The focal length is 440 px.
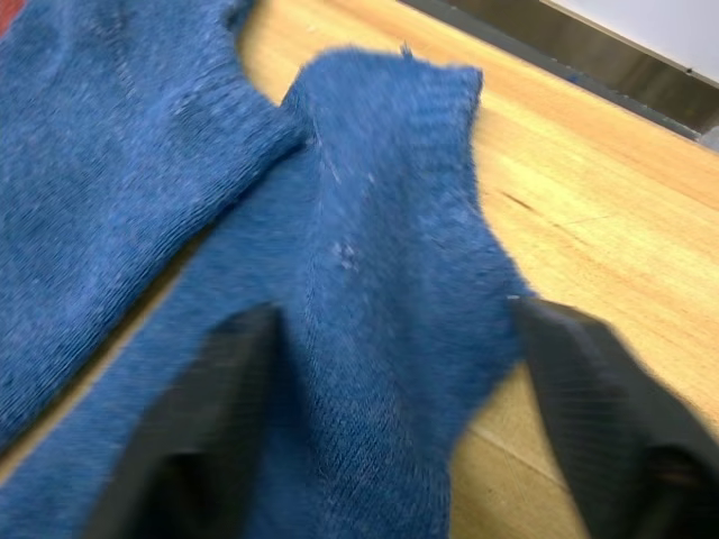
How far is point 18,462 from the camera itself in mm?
92

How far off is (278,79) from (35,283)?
0.086 m

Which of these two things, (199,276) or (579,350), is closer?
(579,350)

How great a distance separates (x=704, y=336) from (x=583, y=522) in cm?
6.4

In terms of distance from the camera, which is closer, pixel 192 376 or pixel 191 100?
pixel 192 376

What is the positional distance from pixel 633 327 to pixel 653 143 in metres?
0.058

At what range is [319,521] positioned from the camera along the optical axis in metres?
0.080

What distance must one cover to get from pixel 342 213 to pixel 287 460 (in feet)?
0.177

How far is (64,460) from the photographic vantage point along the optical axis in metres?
0.087

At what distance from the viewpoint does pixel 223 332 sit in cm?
8.6

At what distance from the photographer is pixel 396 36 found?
5.33 inches

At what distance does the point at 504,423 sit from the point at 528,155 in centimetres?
7.4

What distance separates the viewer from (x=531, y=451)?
94 millimetres

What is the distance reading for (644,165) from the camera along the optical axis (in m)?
0.124

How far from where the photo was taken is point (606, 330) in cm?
8.2

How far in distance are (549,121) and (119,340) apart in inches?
5.13

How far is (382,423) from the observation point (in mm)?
84

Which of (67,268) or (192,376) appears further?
(67,268)

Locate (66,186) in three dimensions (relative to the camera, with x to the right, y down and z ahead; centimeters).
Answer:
(-7.9, -2.1, 11.7)

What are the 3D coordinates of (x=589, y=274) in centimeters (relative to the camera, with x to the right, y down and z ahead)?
(5.9, 0.2, 11.2)

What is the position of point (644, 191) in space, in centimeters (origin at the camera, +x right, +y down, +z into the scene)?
(8.0, -2.1, 12.1)
